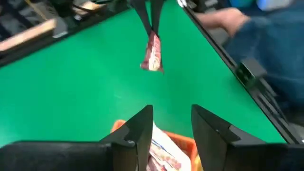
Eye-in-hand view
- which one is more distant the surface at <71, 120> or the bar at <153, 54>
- the surface at <71, 120>
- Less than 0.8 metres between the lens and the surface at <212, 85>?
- yes
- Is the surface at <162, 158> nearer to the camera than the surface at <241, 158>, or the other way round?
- the surface at <241, 158>
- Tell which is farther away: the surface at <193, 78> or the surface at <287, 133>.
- the surface at <193, 78>
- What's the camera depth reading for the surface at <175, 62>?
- around 0.398 metres
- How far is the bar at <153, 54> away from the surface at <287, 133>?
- around 0.272 metres
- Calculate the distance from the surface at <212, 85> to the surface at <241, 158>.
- around 0.312 metres
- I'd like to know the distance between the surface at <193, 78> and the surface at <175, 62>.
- around 0.066 metres
